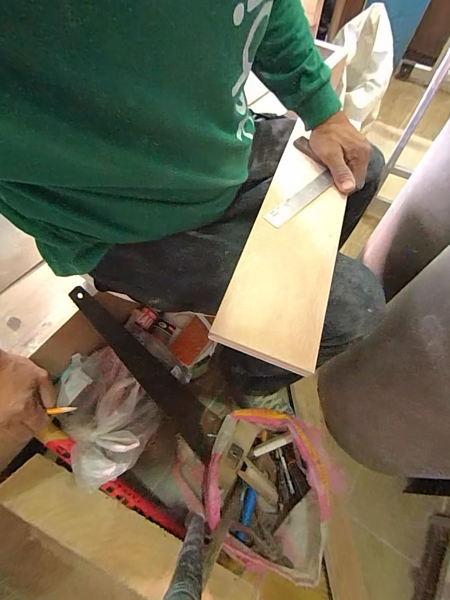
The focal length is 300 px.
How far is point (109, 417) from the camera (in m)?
0.509
